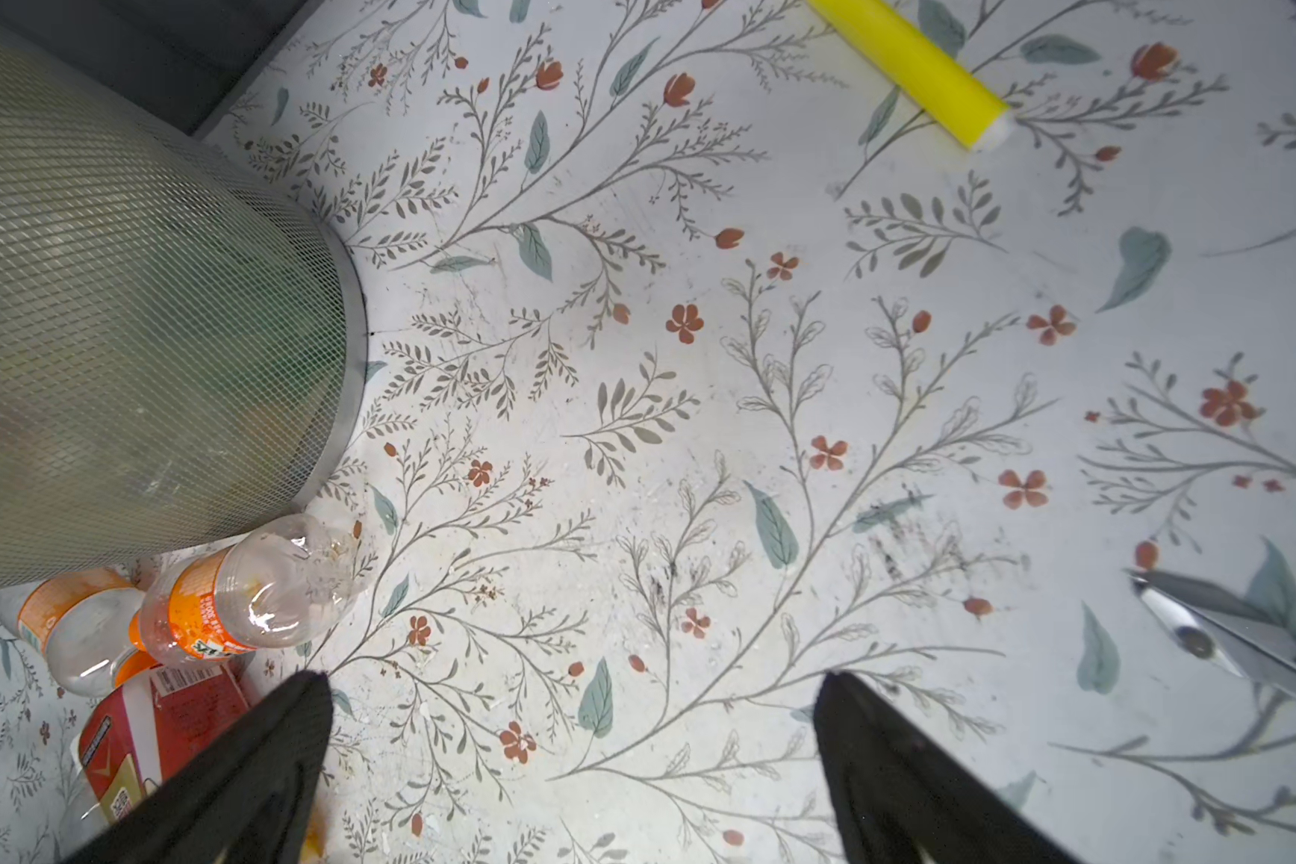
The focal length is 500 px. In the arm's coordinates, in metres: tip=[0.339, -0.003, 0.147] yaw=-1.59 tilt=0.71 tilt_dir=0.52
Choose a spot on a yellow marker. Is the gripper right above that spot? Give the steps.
Yellow marker: pixel (941, 86)
Spot straight below the gripper: (698, 576)
Offset right in the picture: about 0.100 m
Offset up in the picture: about 0.173 m
Picture right, in the arm's axes = (cos(yaw), sin(yaw)) = (cos(-1.59), sin(-1.59)) = (-0.019, -1.000)
Picture up, in the arm's axes = (-sin(yaw), cos(yaw)) = (1.000, -0.019)
Move = offset right * picture right + offset up * picture up = 0.100 * (-0.019, -1.000) + 0.173 * (1.000, -0.019) = (0.171, -0.103) m
Target = tip + move = (0.339, -0.003) + (0.171, -0.103) = (0.510, -0.106) m
Distance to move = sqrt(0.171^2 + (-0.103)^2) = 0.200 m
Lined up (within 0.02 m)? 0.200 >= 0.02, so no
